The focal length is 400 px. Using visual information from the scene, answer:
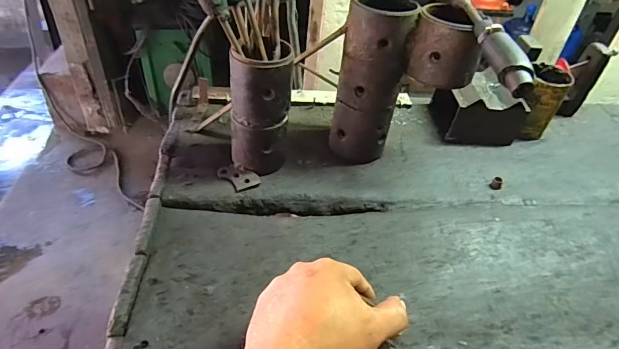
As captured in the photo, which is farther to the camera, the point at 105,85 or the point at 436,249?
the point at 105,85

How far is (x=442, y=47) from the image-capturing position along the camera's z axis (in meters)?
0.486

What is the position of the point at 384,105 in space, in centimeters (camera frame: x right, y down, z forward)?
(10.7, -9.8, 57.0)

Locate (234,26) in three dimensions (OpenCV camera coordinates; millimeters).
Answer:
(-91, -181, 490)

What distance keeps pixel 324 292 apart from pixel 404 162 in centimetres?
36.7

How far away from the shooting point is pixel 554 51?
123.0 cm

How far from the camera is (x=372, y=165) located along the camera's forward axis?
2.060 feet

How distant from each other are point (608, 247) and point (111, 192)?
177.8 centimetres

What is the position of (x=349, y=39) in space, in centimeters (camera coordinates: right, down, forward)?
(5.2, -17.8, 52.9)

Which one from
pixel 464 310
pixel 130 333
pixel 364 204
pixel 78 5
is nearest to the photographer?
pixel 130 333

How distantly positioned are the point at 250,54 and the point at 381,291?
0.336 metres

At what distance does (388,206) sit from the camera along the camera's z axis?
1.890ft

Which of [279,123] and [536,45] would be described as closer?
[279,123]

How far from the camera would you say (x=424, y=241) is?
1.740ft

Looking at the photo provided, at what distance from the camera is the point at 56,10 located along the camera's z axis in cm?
171.6

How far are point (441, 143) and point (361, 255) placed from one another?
289mm

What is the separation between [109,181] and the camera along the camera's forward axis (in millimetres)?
1842

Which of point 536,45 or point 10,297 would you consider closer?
point 536,45

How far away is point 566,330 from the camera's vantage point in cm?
44.8

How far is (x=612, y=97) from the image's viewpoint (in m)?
0.990

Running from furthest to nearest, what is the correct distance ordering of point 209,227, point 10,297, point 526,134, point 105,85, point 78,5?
point 105,85, point 78,5, point 10,297, point 526,134, point 209,227

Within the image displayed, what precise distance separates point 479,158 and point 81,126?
2069 millimetres

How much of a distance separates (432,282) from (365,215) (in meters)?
0.126
